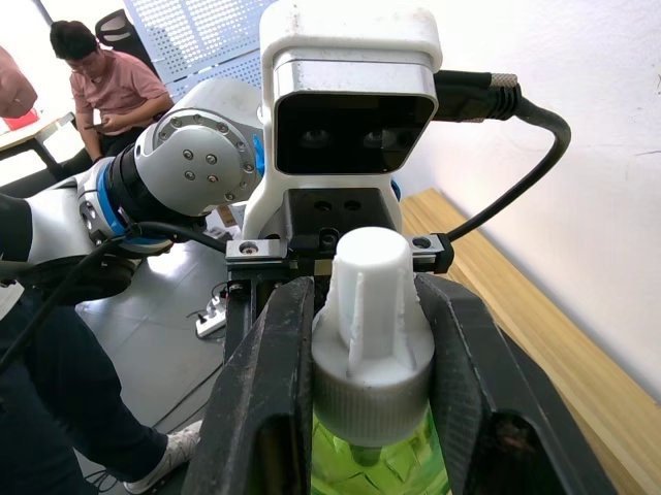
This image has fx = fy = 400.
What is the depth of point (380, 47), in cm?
9.9
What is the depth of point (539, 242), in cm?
39.5
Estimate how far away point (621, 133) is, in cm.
25.4
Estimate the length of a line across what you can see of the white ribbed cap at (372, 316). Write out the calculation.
True size ≈ 4.6 cm
Opposite edges: (372, 227), (372, 448)
Size in pixels = 448 - 227 = 221 px
